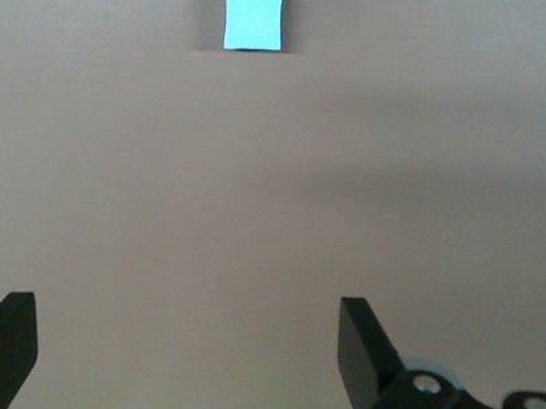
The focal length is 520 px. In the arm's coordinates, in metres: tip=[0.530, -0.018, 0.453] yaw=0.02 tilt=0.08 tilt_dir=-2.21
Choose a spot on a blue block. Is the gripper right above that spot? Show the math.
Blue block: at (253, 12)
Spot straight below the gripper: (230, 126)
Error right in the image ~ 0.028 m
Error up in the image ~ 0.127 m
Image right, in the arm's axes = (cos(yaw), sin(yaw)) = (cos(0.02), sin(0.02)) = (1.000, 0.020)
Image up, in the arm's axes = (-sin(yaw), cos(yaw)) = (-0.020, 1.000)
Move = error right * image right + error up * image up = 0.028 * (1.000, 0.020) + 0.127 * (-0.020, 1.000) = (0.025, 0.128) m
Goal = tip + move = (0.530, -0.018) + (0.025, 0.128) = (0.555, 0.110) m
Length of the move = sqrt(0.025**2 + 0.128**2) = 0.130 m
Lined up (within 0.02 m)? 0.130 >= 0.02, so no
